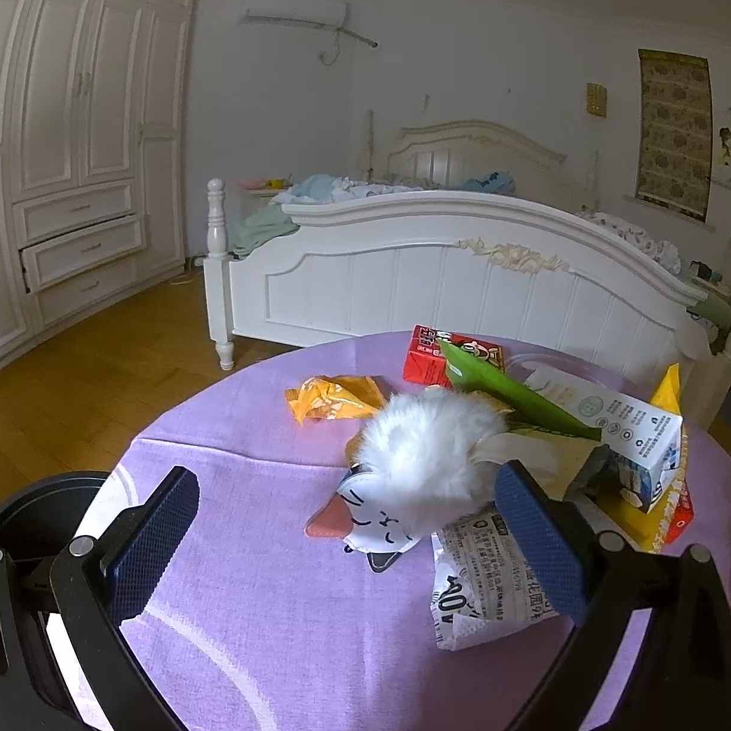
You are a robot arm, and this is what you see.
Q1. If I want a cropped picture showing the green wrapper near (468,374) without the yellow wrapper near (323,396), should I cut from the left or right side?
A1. left

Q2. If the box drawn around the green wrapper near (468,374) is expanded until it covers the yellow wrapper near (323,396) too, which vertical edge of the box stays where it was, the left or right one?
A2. right

